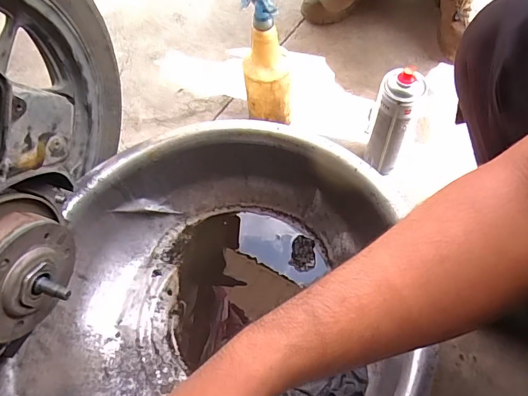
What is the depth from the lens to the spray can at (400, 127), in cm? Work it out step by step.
Opposite edges: (411, 67), (380, 174)
Actual size parallel to the image plane ≈ 17.8 cm
Apparent size = √((411 − 380)² + (174 − 67)²) = 111 px
Focal length ≈ 410 px
Distance from the camera = focal length × actual size ÷ apparent size = 410 × 17.8 ÷ 111 = 65.7 cm
